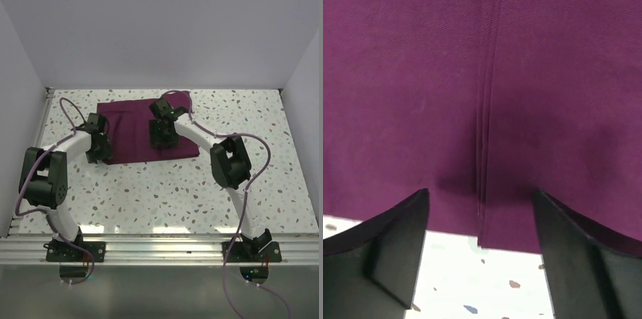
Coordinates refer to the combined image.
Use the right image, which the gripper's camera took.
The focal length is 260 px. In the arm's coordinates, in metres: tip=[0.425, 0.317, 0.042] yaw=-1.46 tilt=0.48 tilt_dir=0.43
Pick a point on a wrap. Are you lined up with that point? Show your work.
Wrap: pixel (484, 133)
Where the gripper would land: (483, 185)
Error right in the picture ~ 0.001 m
Error up in the picture ~ 0.033 m
Picture right, in the arm's axes = (cos(yaw), sin(yaw)) = (cos(-1.46), sin(-1.46)) = (0.111, -0.994)
Picture up, in the arm's axes = (-sin(yaw), cos(yaw)) = (0.994, 0.111)
Move = error right * picture right + error up * picture up = 0.001 * (0.111, -0.994) + 0.033 * (0.994, 0.111) = (0.033, 0.003) m
Goal = tip + move = (0.425, 0.317) + (0.033, 0.003) = (0.458, 0.320) m
Length of the move = sqrt(0.033**2 + 0.003**2) = 0.033 m
Lined up (within 0.02 m)? 0.033 >= 0.02, so no
